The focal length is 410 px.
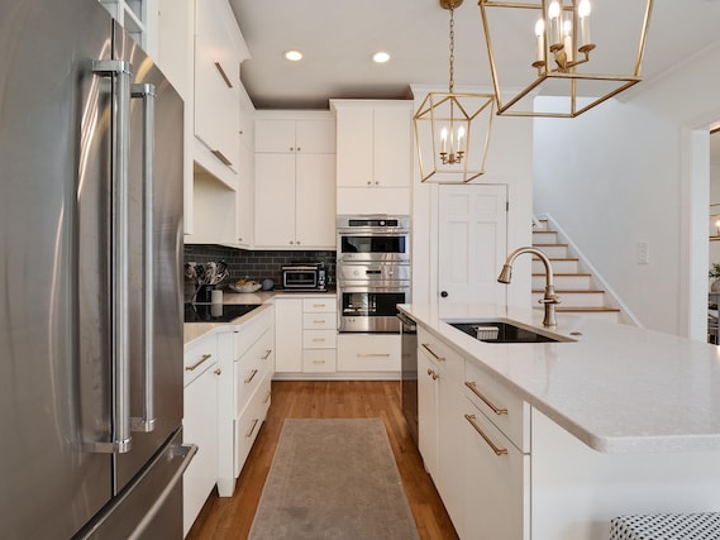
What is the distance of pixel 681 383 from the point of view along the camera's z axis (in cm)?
99

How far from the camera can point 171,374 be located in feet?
3.61

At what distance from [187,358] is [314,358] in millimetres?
2441

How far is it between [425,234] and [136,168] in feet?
10.5

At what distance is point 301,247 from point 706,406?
3.52 meters

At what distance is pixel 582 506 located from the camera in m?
1.00

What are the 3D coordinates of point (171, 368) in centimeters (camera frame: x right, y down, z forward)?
(-52, 27, 110)

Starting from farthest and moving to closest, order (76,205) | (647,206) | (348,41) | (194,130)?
(647,206)
(348,41)
(194,130)
(76,205)

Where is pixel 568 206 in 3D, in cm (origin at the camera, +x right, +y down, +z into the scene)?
(259, -79, 518)

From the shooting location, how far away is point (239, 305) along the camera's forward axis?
2.72 meters

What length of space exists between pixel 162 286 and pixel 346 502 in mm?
1466

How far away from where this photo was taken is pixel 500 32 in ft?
9.69

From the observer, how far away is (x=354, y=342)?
12.7ft

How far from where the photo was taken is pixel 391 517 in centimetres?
183

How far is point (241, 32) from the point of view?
286 cm

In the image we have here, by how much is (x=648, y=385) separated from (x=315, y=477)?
5.63 ft

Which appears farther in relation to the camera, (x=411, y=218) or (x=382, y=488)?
(x=411, y=218)

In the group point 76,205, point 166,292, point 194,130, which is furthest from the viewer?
point 194,130

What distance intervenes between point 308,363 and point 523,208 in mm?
2522

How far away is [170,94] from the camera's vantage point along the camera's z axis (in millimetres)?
1077

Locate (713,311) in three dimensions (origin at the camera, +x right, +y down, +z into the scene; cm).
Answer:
(415, 49, 496)

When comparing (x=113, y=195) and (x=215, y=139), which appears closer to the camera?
(x=113, y=195)
